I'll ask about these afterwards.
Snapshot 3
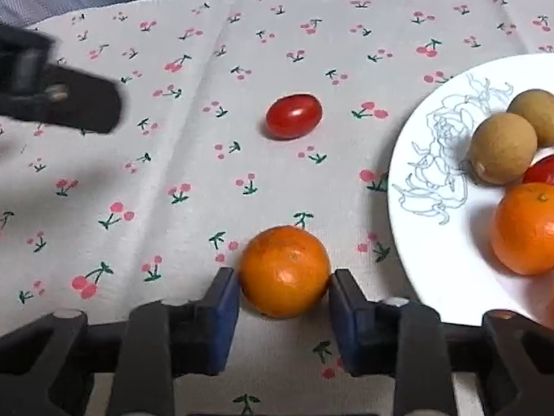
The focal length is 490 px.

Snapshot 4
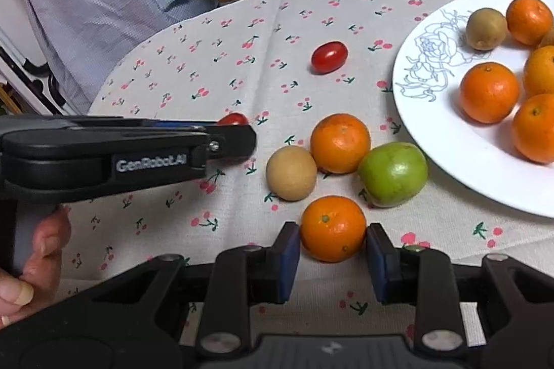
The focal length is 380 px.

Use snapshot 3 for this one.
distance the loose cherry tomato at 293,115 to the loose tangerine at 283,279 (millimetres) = 108
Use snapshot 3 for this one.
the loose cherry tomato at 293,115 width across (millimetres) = 28
